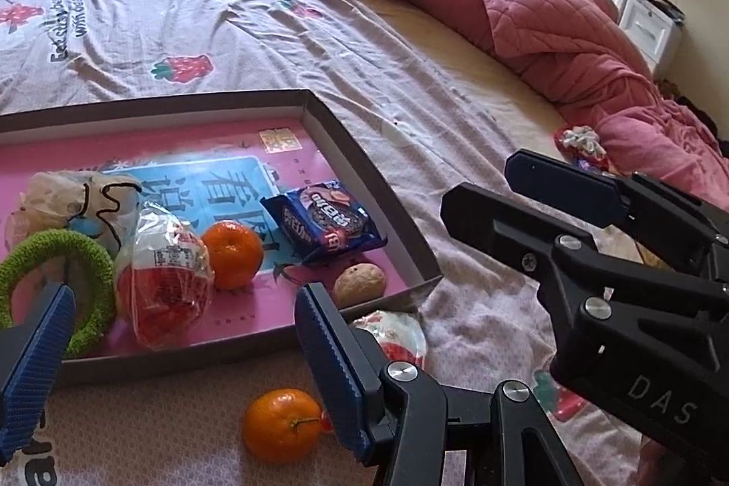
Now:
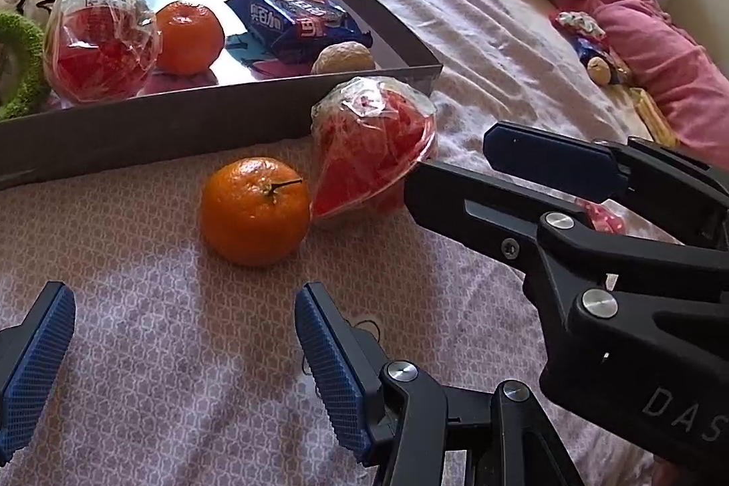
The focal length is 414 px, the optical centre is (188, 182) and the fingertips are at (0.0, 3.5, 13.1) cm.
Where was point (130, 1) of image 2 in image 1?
[191, 256]
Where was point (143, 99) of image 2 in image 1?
[203, 345]
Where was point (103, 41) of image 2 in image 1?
[172, 302]
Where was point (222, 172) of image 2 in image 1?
[259, 402]
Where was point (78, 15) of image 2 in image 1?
[149, 273]
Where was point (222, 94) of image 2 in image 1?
[262, 337]
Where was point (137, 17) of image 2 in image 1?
[196, 266]
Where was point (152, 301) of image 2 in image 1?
out of view
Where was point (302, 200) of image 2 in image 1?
[317, 427]
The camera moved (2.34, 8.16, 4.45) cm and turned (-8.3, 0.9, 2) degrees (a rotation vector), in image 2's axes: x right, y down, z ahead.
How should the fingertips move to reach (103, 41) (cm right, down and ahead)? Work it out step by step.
Same point in image 1: (172, 302)
Lens distortion: small
Corrected for the turn = (172, 302) rotated by (8.3, -0.9, -2) degrees = (169, 240)
Disparity in y = 240 - 41 = 199 px
Pixels from centre = 240 - 182 = 58 px
Depth = (focal length * move down - pixels from centre * move ahead) / disparity = (414 * 8.16 - 58 * 4.45) / 199 = (3378.24 - 258.1) / 199 = 3120.14 / 199 = 15.7 cm
Right of the camera ~ -3.4 cm
Down from the camera ~ -5.6 cm
From the fingertips = (right, down, depth) - fingertips = (-3.4, -5.6, 15.7) - (0.0, 3.5, 13.1) = (-3.4, -9.1, 2.6) cm
Would the fingertips close on that exact spot? no
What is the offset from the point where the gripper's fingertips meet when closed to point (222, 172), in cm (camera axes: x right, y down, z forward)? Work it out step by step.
Same point in image 1: (259, 402)
Lens distortion: too large to triangulate
Estimated depth ~ 14.2 cm
Right of the camera = (x - centre x) * depth / focal length = (222 - 188) * 14.2 / 414 = 1.2 cm
Down from the camera = (y - centre y) * depth / focal length = (172 - 182) * 14.2 / 414 = -0.3 cm
From the fingertips = (right, down, depth) - fingertips = (1.2, -0.3, 14.2) - (0.0, 3.5, 13.1) = (1.2, -3.8, 1.1) cm
Would the fingertips close on that exact spot? no
